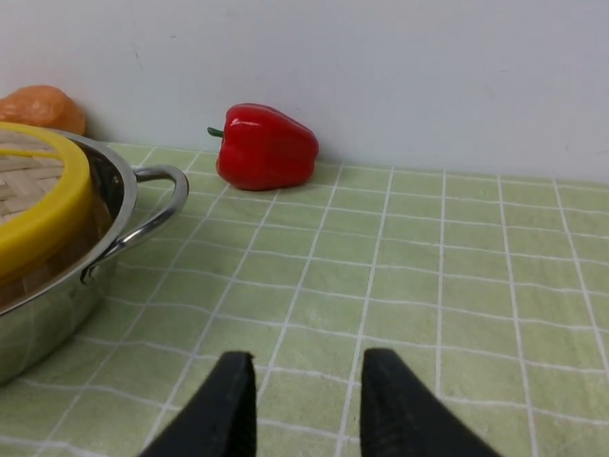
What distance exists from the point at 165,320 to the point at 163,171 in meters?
0.10

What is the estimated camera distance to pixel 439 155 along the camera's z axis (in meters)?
0.59

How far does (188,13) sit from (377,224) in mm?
257

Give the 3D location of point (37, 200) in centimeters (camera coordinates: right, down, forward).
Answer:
(-15.4, -1.6, 35.5)

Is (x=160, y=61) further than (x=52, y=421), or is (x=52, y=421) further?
(x=160, y=61)

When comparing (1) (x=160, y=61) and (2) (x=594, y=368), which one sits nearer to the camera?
(2) (x=594, y=368)

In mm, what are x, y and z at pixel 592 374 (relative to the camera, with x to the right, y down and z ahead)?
(168, 85, 368)

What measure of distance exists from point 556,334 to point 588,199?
7.84 inches

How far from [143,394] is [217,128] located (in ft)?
1.10

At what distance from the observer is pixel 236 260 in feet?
1.52

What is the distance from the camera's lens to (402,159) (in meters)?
0.60

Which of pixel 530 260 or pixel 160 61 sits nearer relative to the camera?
pixel 530 260

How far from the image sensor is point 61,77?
62.1cm

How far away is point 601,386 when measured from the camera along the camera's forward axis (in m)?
0.36

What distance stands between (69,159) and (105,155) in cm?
4.6

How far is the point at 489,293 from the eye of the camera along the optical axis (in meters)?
0.43

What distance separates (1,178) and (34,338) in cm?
9.8

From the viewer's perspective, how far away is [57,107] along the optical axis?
58.0cm

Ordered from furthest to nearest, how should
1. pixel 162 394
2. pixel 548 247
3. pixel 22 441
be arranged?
pixel 548 247 > pixel 162 394 > pixel 22 441

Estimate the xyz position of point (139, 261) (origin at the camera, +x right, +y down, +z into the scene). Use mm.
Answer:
(-123, 25, 462)

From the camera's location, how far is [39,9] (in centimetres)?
58.5

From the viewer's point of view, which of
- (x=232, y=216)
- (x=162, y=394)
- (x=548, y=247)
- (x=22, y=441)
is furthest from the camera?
(x=232, y=216)

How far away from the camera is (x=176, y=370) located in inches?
14.41
